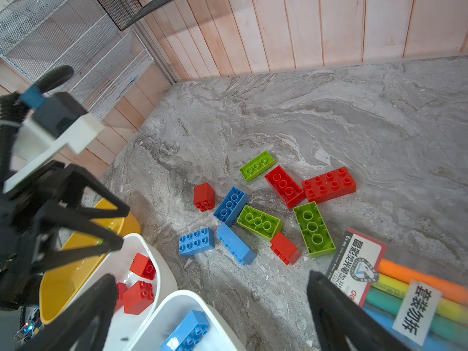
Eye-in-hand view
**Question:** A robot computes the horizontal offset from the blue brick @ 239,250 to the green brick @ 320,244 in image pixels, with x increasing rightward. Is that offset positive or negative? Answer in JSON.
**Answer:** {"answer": "positive"}

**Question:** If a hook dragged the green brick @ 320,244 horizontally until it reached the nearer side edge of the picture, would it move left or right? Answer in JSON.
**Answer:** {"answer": "right"}

